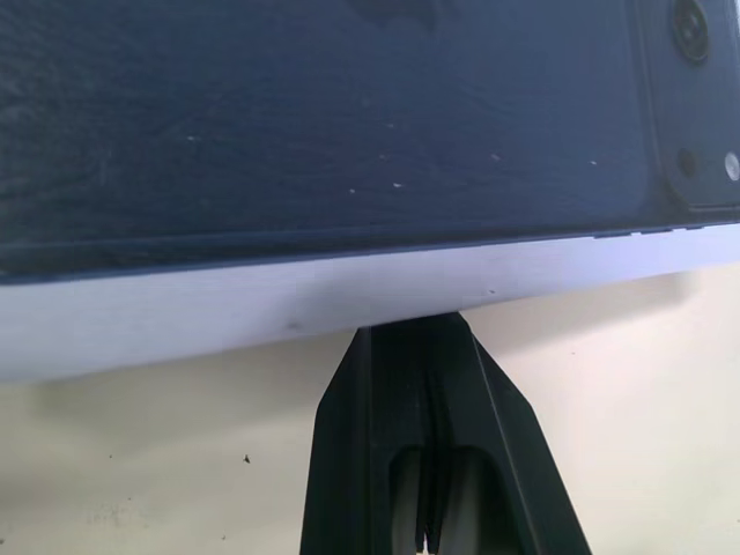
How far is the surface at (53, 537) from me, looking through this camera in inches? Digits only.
3.7
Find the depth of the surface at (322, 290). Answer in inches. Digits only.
2.7
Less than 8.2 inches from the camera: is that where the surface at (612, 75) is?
Yes
